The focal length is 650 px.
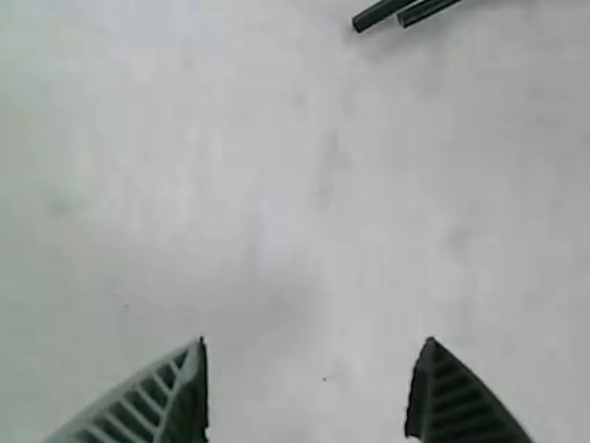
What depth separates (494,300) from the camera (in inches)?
6.30

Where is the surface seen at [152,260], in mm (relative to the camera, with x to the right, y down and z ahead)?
(-38, 10, 171)

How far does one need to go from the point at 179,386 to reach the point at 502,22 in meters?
0.122

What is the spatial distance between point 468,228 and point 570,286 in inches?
1.05

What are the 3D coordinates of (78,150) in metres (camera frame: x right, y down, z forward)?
(-0.060, -0.020, 0.178)

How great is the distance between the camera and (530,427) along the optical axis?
155 millimetres

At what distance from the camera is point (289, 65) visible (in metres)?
0.175

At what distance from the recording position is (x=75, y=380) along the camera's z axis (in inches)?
6.62

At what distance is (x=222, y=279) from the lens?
0.168 m

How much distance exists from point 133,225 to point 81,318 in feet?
0.093

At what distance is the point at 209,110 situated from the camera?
176mm

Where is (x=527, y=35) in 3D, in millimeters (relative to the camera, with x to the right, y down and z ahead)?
(58, -46, 169)

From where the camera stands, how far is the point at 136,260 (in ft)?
0.562

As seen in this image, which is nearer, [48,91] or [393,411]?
[393,411]

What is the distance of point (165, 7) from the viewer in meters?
0.182

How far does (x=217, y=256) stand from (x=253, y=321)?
19 millimetres

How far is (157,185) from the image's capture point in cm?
17.4

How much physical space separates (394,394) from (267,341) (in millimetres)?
34

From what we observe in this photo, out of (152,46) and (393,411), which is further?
(152,46)

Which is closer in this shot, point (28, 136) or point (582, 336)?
point (582, 336)

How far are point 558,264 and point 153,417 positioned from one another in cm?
10.4
